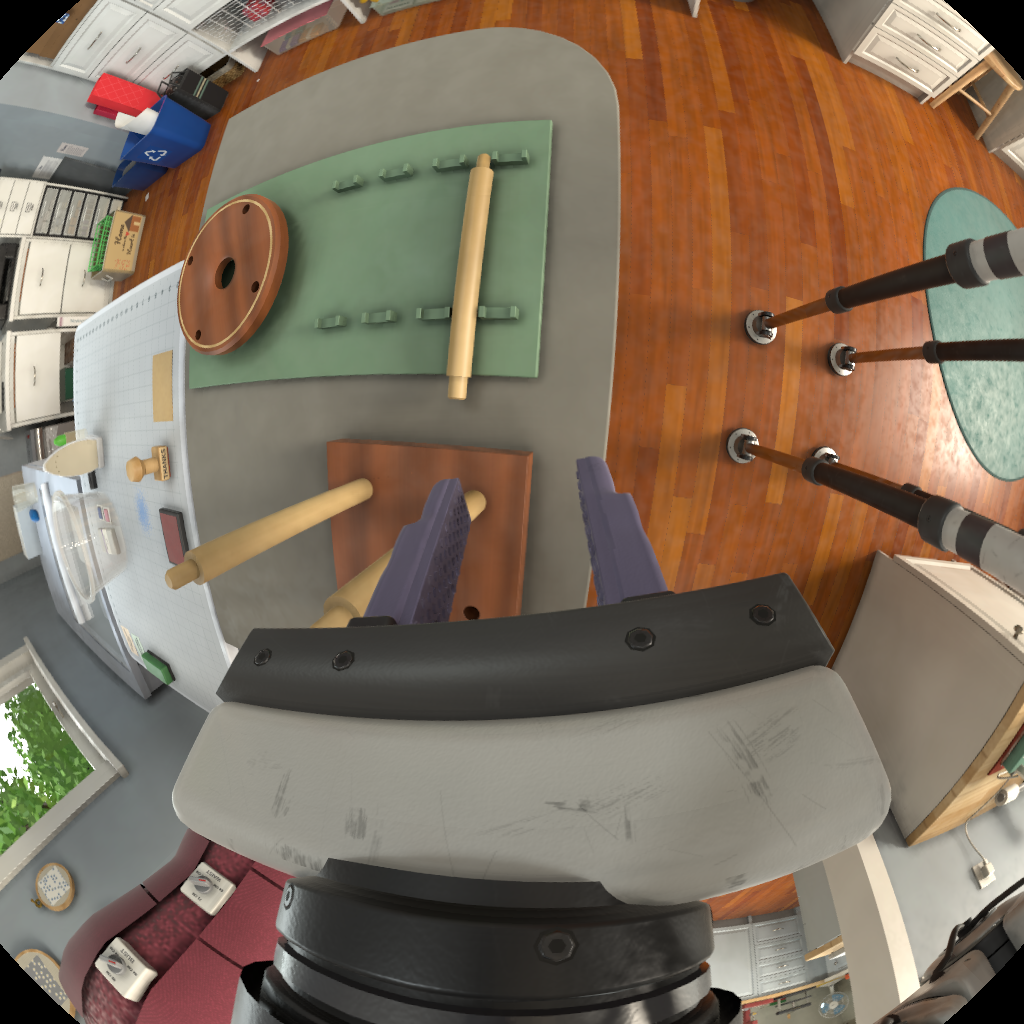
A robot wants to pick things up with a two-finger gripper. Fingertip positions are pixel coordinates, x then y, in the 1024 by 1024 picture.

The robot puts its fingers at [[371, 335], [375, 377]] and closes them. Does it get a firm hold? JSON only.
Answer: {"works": false, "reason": "misses"}

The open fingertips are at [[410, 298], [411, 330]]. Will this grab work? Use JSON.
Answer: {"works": false, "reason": "misses"}

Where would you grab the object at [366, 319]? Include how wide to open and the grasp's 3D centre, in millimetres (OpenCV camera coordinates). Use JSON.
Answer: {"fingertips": [[381, 335], [382, 302]], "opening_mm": 32, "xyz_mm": [-123, -182, 338]}

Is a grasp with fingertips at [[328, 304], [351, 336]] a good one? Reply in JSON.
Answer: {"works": true}

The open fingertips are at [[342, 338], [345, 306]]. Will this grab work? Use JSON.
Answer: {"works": true}

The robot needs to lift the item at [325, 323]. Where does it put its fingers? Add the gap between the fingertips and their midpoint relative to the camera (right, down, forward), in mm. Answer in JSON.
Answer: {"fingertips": [[311, 323], [357, 324]], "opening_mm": 60, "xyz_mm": [-179, -189, 348]}

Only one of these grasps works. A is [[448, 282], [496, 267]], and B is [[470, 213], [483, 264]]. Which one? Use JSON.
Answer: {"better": "A", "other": "too_narrow"}

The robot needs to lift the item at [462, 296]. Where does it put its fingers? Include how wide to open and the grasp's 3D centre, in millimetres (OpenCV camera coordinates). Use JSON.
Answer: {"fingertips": [[448, 275], [499, 262]], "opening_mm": 47, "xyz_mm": [-33, -212, 308]}

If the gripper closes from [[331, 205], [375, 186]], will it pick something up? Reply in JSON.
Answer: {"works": false, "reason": "slips"}

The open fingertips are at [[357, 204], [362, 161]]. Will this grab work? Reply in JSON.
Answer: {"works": true}

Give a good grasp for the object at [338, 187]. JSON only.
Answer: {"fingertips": [[329, 195], [372, 178]]}

